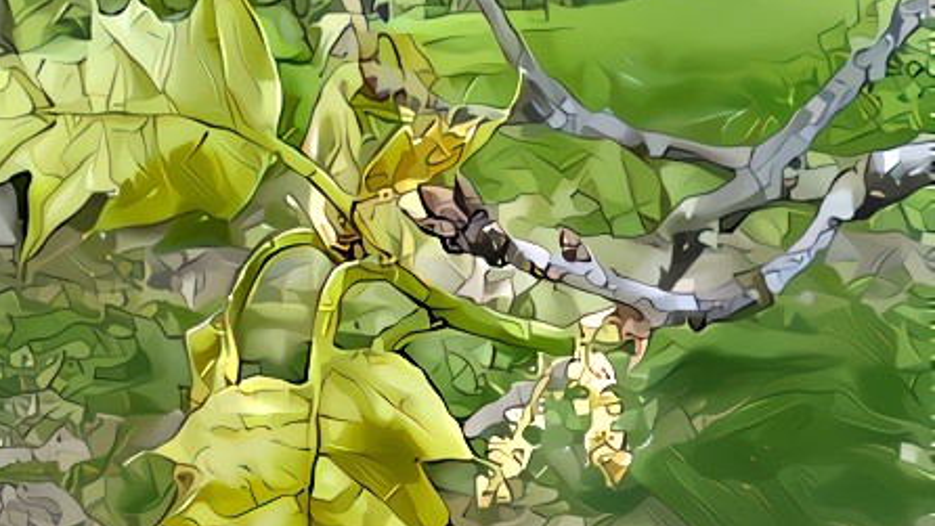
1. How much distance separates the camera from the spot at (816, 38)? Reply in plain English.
I'd estimate 17.0 in.
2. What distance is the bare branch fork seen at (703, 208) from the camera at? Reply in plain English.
15.9 in from the camera.
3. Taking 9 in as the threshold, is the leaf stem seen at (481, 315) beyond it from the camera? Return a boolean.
True
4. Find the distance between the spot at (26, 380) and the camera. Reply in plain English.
Roughly 17.9 in from the viewpoint.
